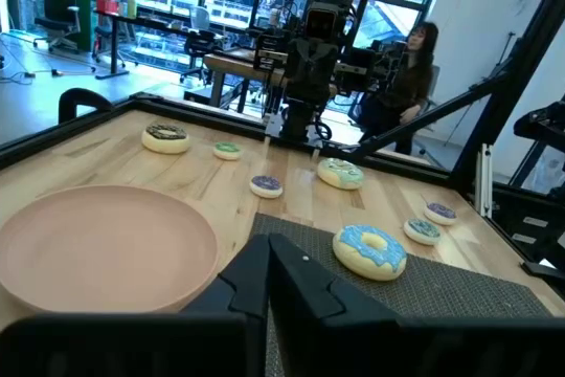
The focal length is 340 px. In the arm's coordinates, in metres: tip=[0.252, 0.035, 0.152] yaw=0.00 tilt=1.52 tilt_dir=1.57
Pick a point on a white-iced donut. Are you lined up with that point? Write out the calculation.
White-iced donut: pixel (421, 230)
Spot straight below the gripper: below the image
Offset right in the image ≈ 0.274 m
Offset up in the image ≈ 0.326 m
Image right, in the arm's axes = (cos(yaw), sin(yaw)) = (cos(0.00), sin(0.00)) = (1.000, 0.000)
Image up, in the arm's axes = (-sin(yaw), cos(yaw)) = (0.000, 1.000)
Move = offset right * image right + offset up * image up = 0.274 * (1.000, 0.000) + 0.326 * (0.000, 1.000) = (0.274, 0.326) m
New position = tip + move = (0.252, 0.035) + (0.274, 0.326) = (0.526, 0.361) m
Length of the move = sqrt(0.274^2 + 0.326^2) = 0.426 m
Lined up (within 0.02 m)? 0.426 >= 0.02, so no
